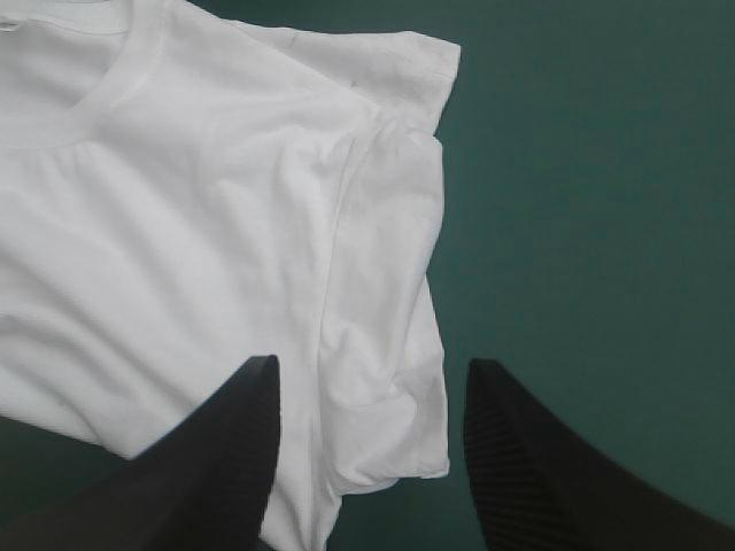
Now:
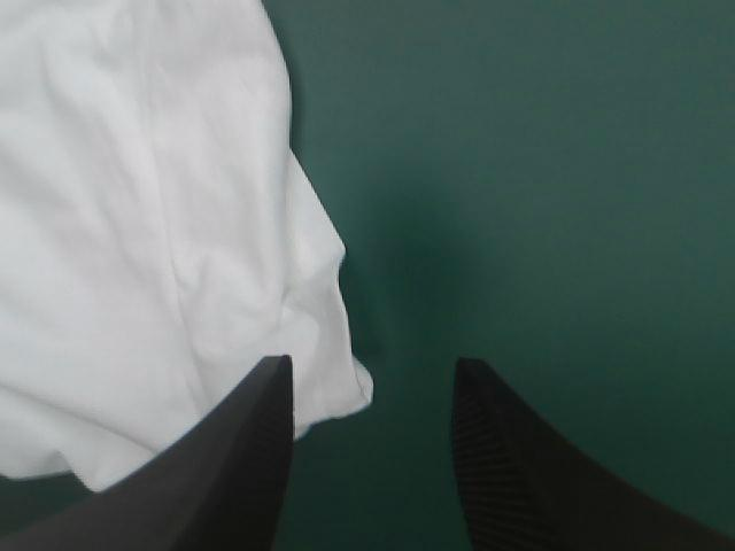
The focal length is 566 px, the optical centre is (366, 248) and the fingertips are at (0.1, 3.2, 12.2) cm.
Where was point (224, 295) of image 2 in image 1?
[355, 361]
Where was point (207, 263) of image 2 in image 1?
[347, 334]
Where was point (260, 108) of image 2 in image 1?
[420, 233]
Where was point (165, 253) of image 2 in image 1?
[319, 316]
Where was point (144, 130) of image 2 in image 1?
[331, 224]
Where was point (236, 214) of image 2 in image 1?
[377, 303]
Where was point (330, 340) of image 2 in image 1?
[427, 416]
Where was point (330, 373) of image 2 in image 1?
[424, 441]
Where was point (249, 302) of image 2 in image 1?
[371, 372]
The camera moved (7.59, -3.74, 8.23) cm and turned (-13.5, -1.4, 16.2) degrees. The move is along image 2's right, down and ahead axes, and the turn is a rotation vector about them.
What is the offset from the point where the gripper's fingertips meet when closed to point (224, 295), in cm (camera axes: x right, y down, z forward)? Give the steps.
In image 1: (355, 361)
Lens distortion: small
Without the rotation = (355, 361) rotated by (13.5, 1.4, -16.2) degrees = (382, 225)
Shift in x = 382 - 224 = 158 px
Pixels from centre = 382 - 366 = 16 px
Depth = (focal length * move right - pixels from centre * move ahead) / shift = (566 * 7.59 - 16 * 8.23) / 158 = (4295.94 - 131.68) / 158 = 4164.26 / 158 = 26.4 cm
Right of the camera = (x - centre x) * depth / focal length = (224 - 366) * 26.4 / 566 = -6.6 cm
Down from the camera = (y - centre y) * depth / focal length = (295 - 248) * 26.4 / 566 = 2.2 cm
From the fingertips = (right, down, depth) - fingertips = (-6.6, 2.2, 26.4) - (0.1, 3.2, 12.2) = (-6.7, -1.0, 14.2) cm
Would the fingertips close on that exact spot? no
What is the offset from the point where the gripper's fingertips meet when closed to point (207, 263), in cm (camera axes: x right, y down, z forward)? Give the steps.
In image 1: (347, 334)
Lens distortion: small
Without the rotation = (347, 334) rotated by (13.5, 1.4, -16.2) degrees = (367, 202)
Shift in x = 367 - 207 = 160 px
Pixels from centre = 367 - 366 = 1 px
Depth = (focal length * move right - pixels from centre * move ahead) / shift = (566 * 7.59 - 1 * 8.23) / 160 = (4295.94 - 8.23) / 160 = 4287.71 / 160 = 26.8 cm
Right of the camera = (x - centre x) * depth / focal length = (207 - 366) * 26.8 / 566 = -7.5 cm
Down from the camera = (y - centre y) * depth / focal length = (263 - 248) * 26.8 / 566 = 0.7 cm
From the fingertips = (right, down, depth) - fingertips = (-7.5, 0.7, 26.8) - (0.1, 3.2, 12.2) = (-7.6, -2.5, 14.6) cm
Would the fingertips close on that exact spot? no
